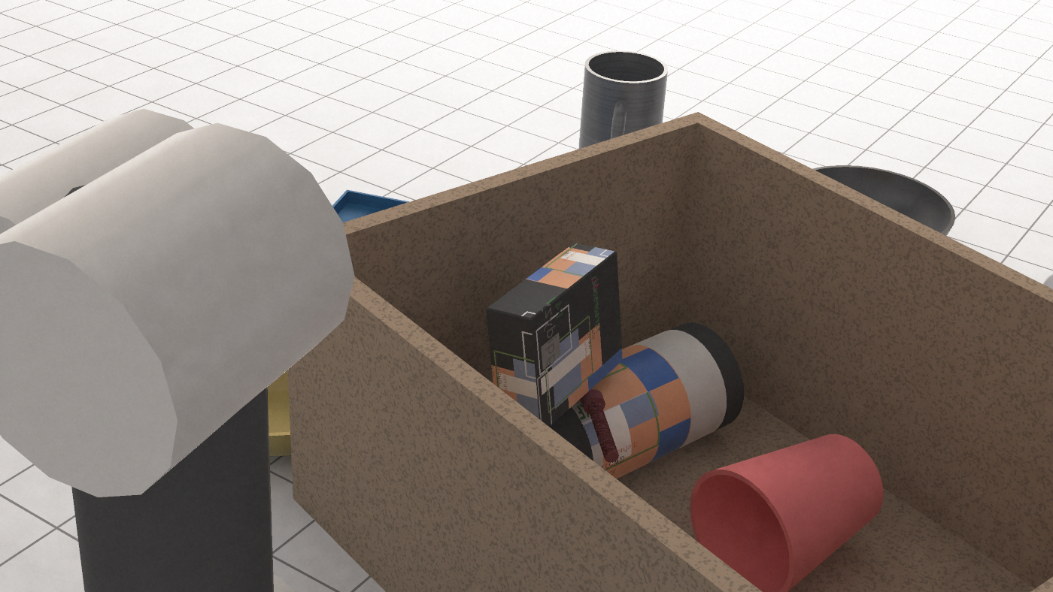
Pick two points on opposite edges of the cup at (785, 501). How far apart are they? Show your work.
True span ≈ 6.5 cm
Opposite edges: (749, 459), (831, 554)
Span in the image = √((831 − 749)² + (554 − 459)²) = 125 px
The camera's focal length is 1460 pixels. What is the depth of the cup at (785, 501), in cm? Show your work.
Depth = focal length × true span / span in the image = 1460 × 6.5 / 125 = 75.9 cm
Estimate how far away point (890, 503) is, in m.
0.858
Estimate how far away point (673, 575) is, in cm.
56.6
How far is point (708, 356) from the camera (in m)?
0.867
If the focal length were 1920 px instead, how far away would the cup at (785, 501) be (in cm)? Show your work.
Depth = focal length × true span / span in the image = 1920 × 6.5 / 125 = 99.8 cm
